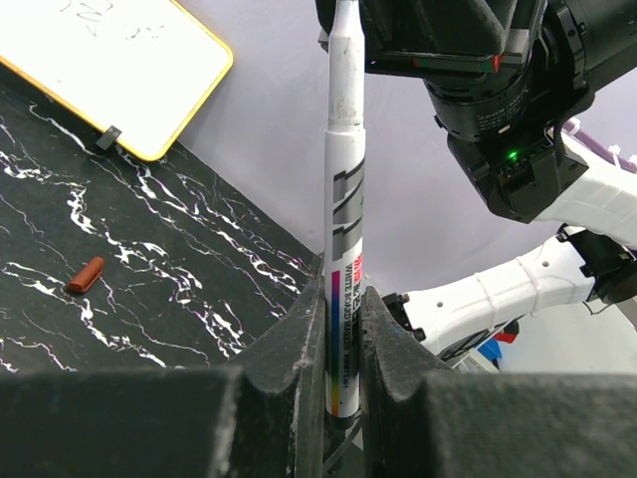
depth reading for the spot at (102, 340) - 37.8 cm.
the spot at (460, 312) distance to camera - 43.7 cm.
the spot at (352, 48) depth from viewpoint - 9.4 cm.
